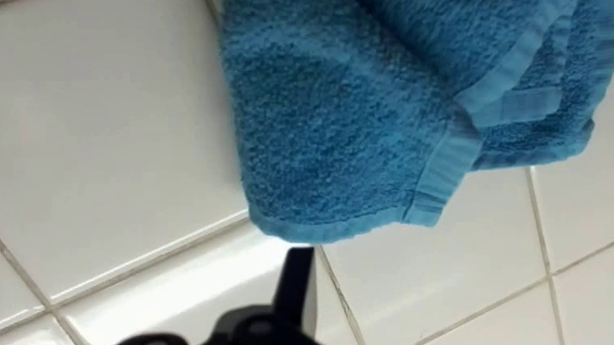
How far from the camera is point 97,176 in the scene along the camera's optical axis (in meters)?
0.239

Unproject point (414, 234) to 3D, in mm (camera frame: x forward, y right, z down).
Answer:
(284, 53, 30)

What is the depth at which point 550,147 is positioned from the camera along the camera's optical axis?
0.262 metres

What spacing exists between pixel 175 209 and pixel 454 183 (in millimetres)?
115

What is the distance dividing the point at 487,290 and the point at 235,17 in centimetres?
20.3

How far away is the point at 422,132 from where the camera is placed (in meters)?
0.203

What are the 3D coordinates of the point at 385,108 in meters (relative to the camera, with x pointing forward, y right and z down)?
(0.209, 0.028, -0.023)

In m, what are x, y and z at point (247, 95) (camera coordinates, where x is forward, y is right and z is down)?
(0.207, -0.020, -0.026)

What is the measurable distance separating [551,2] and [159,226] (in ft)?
0.579

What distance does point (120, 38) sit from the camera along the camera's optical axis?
22.2 cm

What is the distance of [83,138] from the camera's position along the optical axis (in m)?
0.233

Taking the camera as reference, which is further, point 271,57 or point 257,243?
point 257,243

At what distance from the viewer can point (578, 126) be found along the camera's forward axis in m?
0.260

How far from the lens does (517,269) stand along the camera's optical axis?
311 millimetres

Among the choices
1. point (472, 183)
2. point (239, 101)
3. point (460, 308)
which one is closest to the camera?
point (239, 101)

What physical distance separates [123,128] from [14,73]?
39mm

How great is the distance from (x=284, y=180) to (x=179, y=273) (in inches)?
3.16

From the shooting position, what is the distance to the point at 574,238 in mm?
312

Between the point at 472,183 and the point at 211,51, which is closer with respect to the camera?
the point at 211,51

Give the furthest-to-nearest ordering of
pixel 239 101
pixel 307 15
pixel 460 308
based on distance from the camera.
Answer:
pixel 460 308
pixel 239 101
pixel 307 15

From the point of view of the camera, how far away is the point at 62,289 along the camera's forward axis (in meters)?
0.254

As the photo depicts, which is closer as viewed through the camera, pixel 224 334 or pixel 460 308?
pixel 224 334

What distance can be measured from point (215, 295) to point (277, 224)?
0.071 meters
